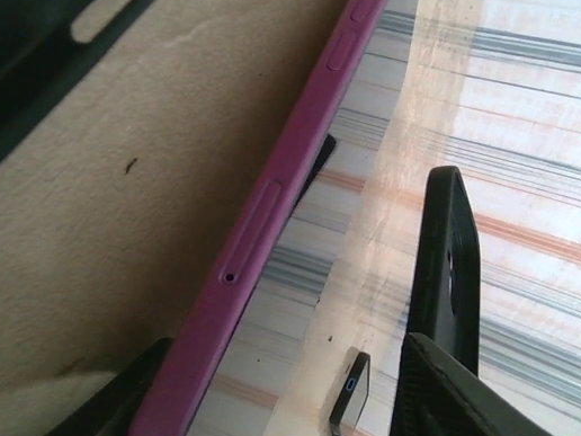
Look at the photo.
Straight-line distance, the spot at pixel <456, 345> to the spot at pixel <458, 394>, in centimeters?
Around 12.7 cm, point to point.
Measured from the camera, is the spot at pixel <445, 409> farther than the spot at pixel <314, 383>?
No.
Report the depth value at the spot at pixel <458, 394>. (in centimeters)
Around 6.8 cm.
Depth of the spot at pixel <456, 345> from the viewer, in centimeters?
I'd estimate 18.4 cm.
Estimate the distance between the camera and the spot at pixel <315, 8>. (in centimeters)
10.5 cm.
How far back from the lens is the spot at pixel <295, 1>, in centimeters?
Roughly 9.5 cm from the viewpoint.
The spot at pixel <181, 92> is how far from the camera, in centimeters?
7.3 cm, roughly.
